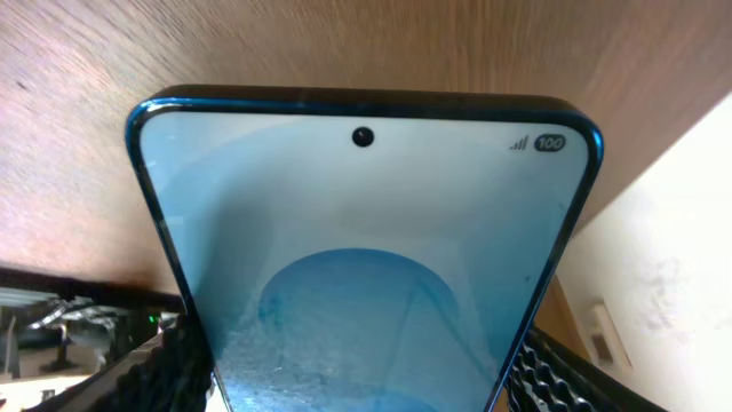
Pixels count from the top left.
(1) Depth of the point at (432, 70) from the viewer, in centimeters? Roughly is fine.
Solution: It's 23 cm away.
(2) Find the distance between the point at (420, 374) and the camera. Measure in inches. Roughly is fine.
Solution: 4 in, roughly.
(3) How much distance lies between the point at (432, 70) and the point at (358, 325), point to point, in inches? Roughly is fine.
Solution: 8 in
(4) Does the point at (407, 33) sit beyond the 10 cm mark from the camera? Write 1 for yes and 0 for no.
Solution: 1
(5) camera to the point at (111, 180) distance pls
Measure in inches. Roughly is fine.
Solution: Roughly 11 in from the viewpoint.
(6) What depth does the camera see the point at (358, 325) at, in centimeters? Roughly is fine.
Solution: Estimated at 8 cm.
